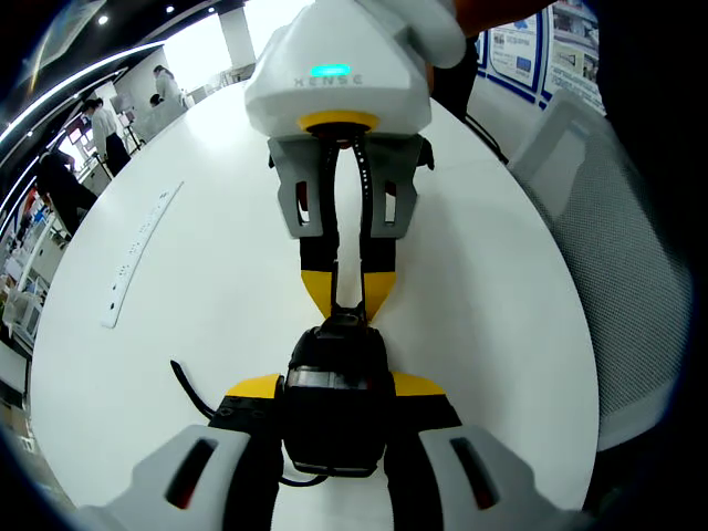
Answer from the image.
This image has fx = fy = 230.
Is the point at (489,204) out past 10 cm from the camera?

yes

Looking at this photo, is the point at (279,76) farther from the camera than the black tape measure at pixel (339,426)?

no

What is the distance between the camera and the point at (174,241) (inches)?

roughly 9.8 in

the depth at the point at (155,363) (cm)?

roughly 16.1 cm

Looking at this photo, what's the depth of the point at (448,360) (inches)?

roughly 6.0 in

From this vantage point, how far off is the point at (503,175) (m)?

roughly 0.273 m

